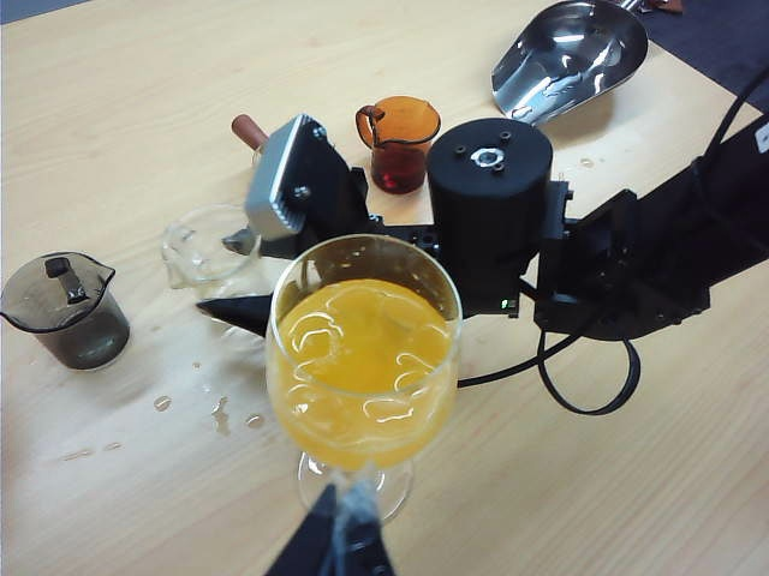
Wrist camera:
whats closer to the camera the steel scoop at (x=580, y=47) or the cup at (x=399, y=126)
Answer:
cup
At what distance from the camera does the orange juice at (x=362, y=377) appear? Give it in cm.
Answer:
20.9
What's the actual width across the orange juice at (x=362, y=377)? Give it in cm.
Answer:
7.1
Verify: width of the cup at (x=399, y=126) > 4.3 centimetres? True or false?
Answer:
True
